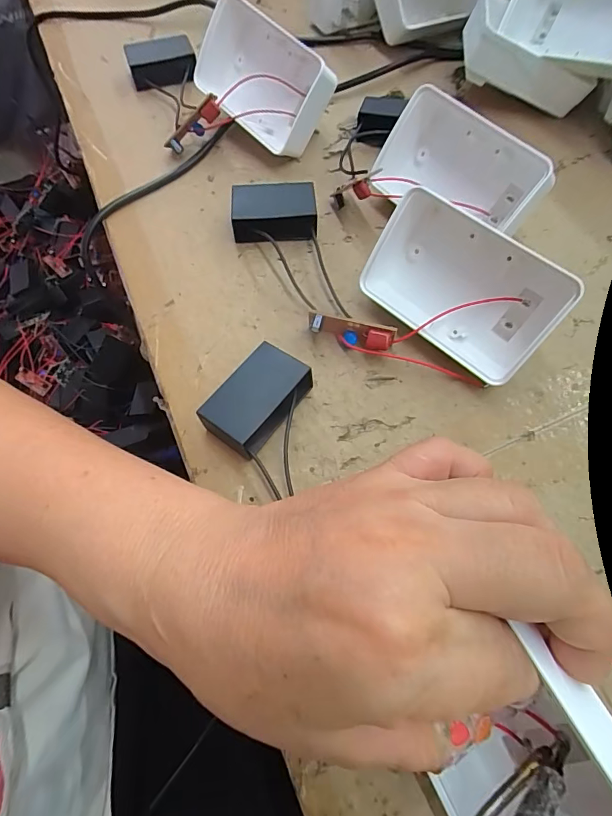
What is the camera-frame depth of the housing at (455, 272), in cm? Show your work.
Opposite edges: (378, 237), (546, 338)
True span across the view ≈ 9.6 cm
Span in pixels = √((546 − 378)² + (338 − 237)²) = 196 px
Focal length ≈ 420 px
Distance from the camera = focal length × true span ÷ span in pixels = 420 × 9.6 ÷ 196 = 20.6 cm
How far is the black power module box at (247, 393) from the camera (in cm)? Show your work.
Opposite edges: (291, 355), (220, 440)
True span across the view ≈ 5.2 cm
Span in pixels = √((291 − 220)² + (440 − 355)²) = 111 px
Distance from the camera = focal length × true span ÷ span in pixels = 420 × 5.2 ÷ 111 = 19.7 cm
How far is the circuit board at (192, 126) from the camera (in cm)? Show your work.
Opposite edges: (215, 96), (166, 147)
True span across the view ≈ 4.7 cm
Span in pixels = √((215 − 166)² + (147 − 96)²) = 71 px
Distance from the camera = focal length × true span ÷ span in pixels = 420 × 4.7 ÷ 71 = 27.8 cm
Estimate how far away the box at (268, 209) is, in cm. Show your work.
Opposite edges: (230, 212), (317, 212)
True span across the view ≈ 5.2 cm
Span in pixels = 317 − 230 = 87 px
Distance from the camera = focal length × true span ÷ span in pixels = 420 × 5.2 ÷ 87 = 25.1 cm
